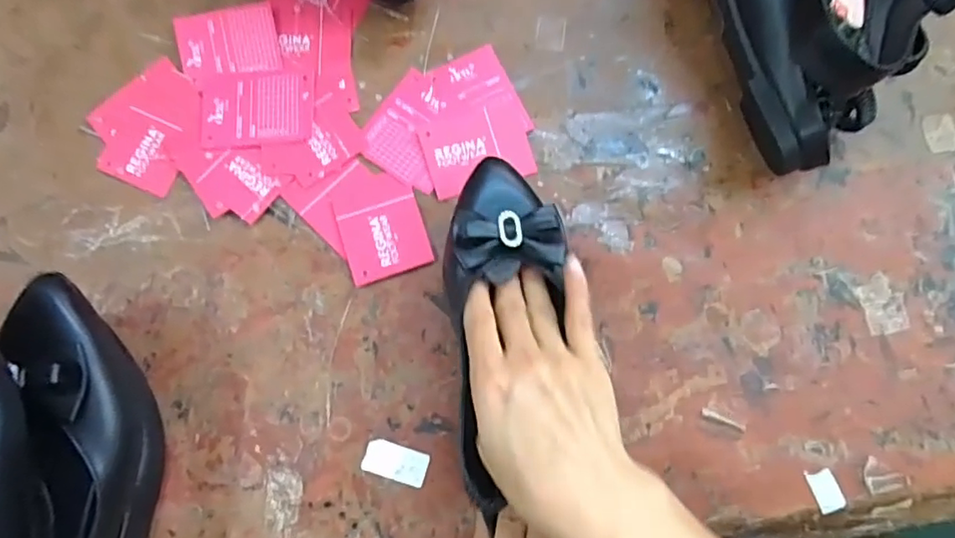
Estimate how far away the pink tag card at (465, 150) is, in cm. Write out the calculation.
Endpoints: (424, 160), (526, 130)
True span ≈ 7.4 cm
Span in the image = √((526 - 424)² + (160 - 130)²) = 106 px
Focal length ≈ 580 px
Distance = focal length · true span / span in the image = 580 · 7.4 / 106 = 40.5 cm
